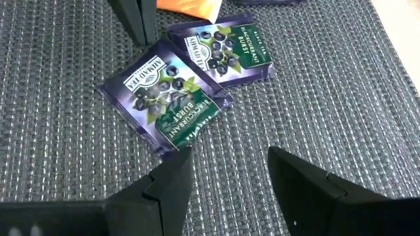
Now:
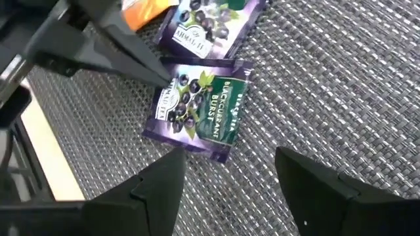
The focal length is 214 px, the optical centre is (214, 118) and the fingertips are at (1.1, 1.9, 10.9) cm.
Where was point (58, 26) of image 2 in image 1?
out of view
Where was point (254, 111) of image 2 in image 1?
[215, 136]
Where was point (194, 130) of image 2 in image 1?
[155, 119]
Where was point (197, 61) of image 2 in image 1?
[192, 65]
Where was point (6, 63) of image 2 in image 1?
out of view
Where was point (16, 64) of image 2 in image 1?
out of view
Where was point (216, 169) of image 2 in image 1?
[152, 162]
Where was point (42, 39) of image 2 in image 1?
out of view
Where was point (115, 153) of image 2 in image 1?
[51, 83]
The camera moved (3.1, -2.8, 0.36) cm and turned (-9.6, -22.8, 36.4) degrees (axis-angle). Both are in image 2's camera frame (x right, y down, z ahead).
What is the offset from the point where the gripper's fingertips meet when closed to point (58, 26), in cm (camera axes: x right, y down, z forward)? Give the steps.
Match in image 1: out of view, so can't triangulate
Estimated depth ≈ 13.5 cm
Right of the camera ≈ -10.0 cm
Down from the camera ≈ -5.9 cm
Offset = (right, down, depth) − fingertips = (-10.0, -5.9, 13.5) − (1.1, 1.9, 10.9) = (-11.1, -7.8, 2.6) cm
Would the fingertips close on that exact spot? no
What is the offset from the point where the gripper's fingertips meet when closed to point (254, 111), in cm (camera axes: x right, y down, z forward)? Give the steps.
Match in image 1: (215, 136)
Lens distortion: small
With the camera's turn undone = (215, 136) rotated by (9.6, 22.8, -36.4) degrees = (299, 69)
Shift in x = 299 − 254 = 45 px
Pixels from centre = 299 − 214 = 85 px
Depth = (focal length × move right − pixels from centre × move ahead) / shift = (214 × 3.1 − 85 × 0.36) / 45 = (663.4 − 30.6) / 45 = 632.8 / 45 = 14.1 cm
Right of the camera = (x − centre x) × depth / focal length = (254 − 214) × 14.1 / 214 = 2.6 cm
Down from the camera = (y − centre y) × depth / focal length = (111 − 118) × 14.1 / 214 = -0.5 cm
Offset = (right, down, depth) − fingertips = (2.6, -0.5, 14.1) − (1.1, 1.9, 10.9) = (1.5, -2.4, 3.2) cm
Would the fingertips close on that exact spot? no
